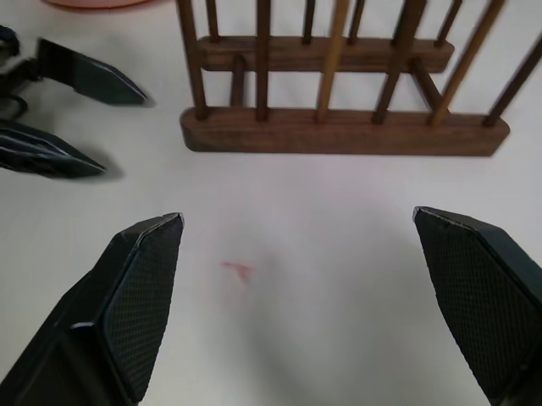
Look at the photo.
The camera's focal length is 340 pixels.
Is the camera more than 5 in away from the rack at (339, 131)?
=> yes
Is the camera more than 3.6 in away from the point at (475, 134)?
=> yes
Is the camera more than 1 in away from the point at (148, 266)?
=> yes
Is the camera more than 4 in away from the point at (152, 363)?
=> no
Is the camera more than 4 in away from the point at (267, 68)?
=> yes
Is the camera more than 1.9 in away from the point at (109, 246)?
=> yes
